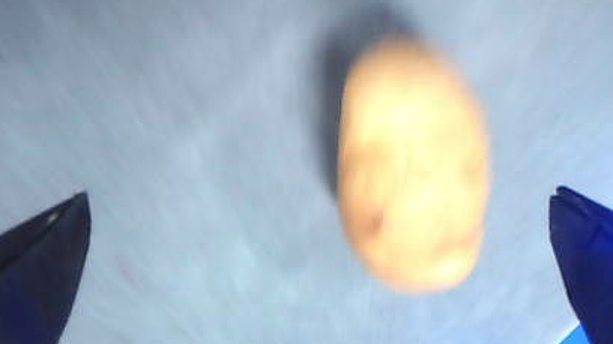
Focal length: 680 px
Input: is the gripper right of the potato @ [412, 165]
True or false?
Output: False.
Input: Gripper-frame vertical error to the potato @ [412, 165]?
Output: Down: 1.6 in.
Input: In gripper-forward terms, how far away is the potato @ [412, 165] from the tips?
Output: 3.8 in.
